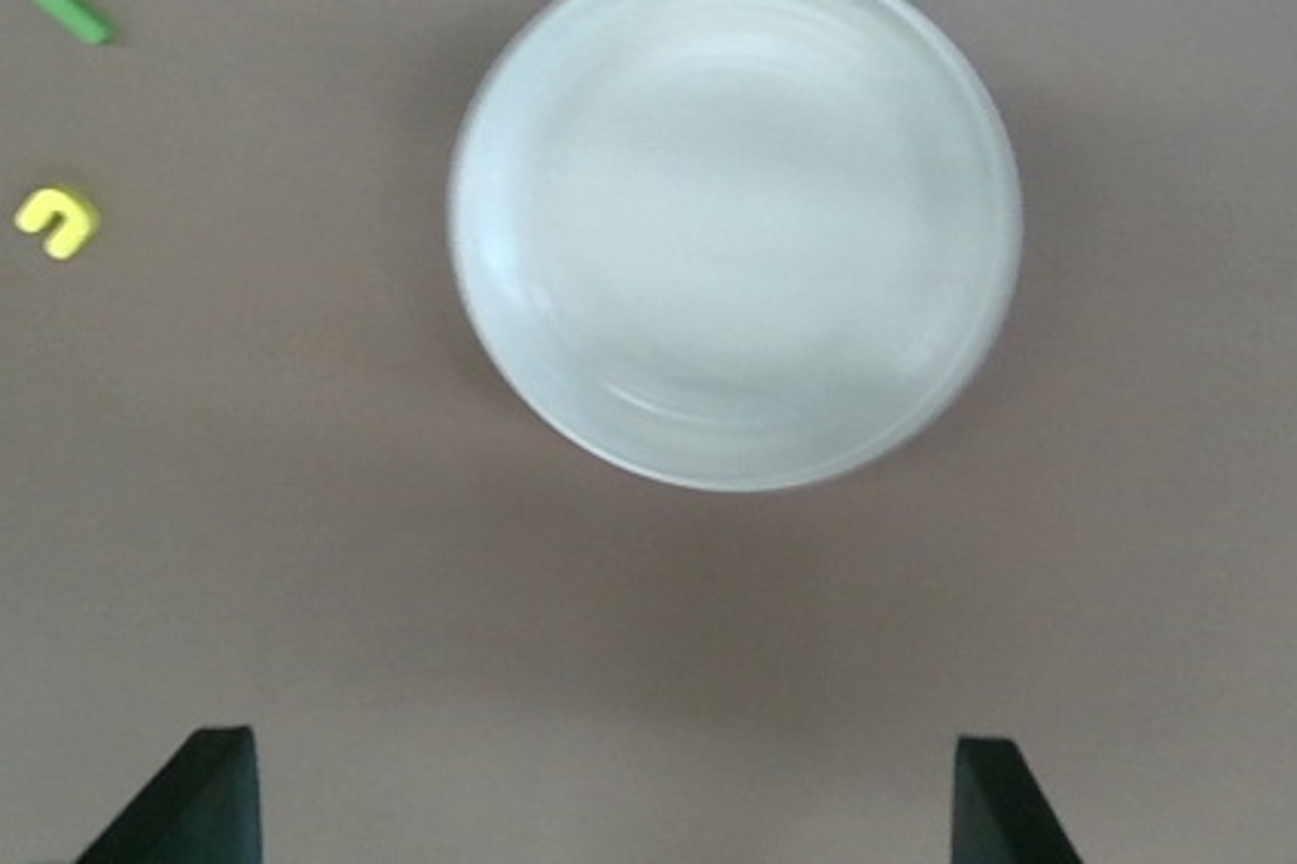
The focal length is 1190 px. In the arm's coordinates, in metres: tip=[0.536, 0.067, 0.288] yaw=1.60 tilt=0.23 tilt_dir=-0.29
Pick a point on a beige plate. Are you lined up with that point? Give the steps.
Beige plate: at (737, 218)
Where the gripper would land: (713, 237)
Error right in the picture ≈ 0.009 m
Error up in the picture ≈ 0.007 m
Picture right, in the arm's axes = (cos(yaw), sin(yaw)) = (cos(1.60), sin(1.60)) = (-0.029, 1.000)
Picture up, in the arm's axes = (-sin(yaw), cos(yaw)) = (-1.000, -0.029)
Move = error right × picture right + error up × picture up = 0.009 × (-0.029, 1.000) + 0.007 × (-1.000, -0.029) = (-0.007, 0.009) m
Goal = tip + move = (0.536, 0.067) + (-0.007, 0.009) = (0.529, 0.076) m
Distance to move = √((-0.007)² + 0.009²) = 0.011 m
Lined up (within 0.02 m)? 0.011 < 0.02, so yes
